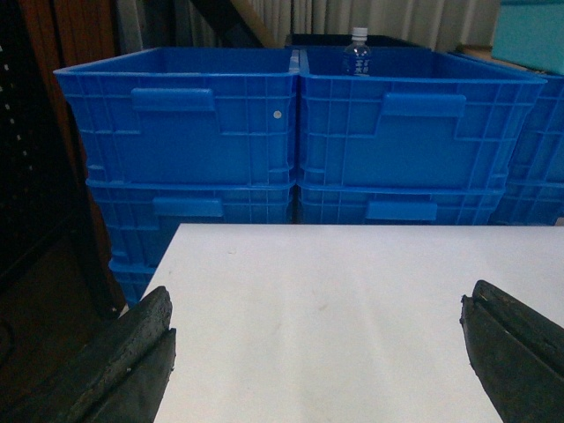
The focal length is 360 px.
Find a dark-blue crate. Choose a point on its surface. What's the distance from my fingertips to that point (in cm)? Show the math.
Where the fingertips would meet: at (321, 300), depth ≈ 10.0 cm
Dark-blue crate: at (323, 204), depth ≈ 54.6 cm
Forward = object depth - fingertip depth = 54.6 - 10.0 = 44.6 cm
Right of the fingertips ≈ 4.2 cm
Down from the fingertips ≈ -4.6 cm
Distance = √(forward² + right² + down²) = √(44.6² + 4.2² + (-4.6)²) = 45.0 cm
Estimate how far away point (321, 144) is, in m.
0.500
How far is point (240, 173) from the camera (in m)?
0.513
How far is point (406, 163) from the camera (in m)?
0.509
